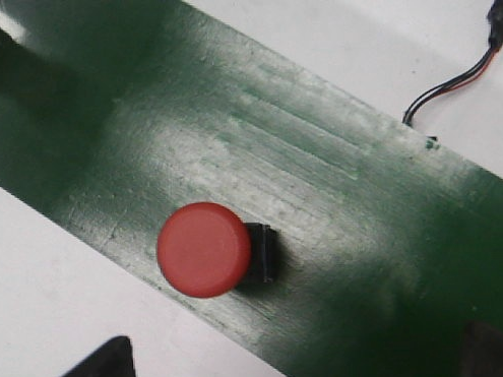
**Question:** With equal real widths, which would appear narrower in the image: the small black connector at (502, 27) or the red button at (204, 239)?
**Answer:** the small black connector

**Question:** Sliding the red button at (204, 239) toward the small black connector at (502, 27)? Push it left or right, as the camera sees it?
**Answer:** right

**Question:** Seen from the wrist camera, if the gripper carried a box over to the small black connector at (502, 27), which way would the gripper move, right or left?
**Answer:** right

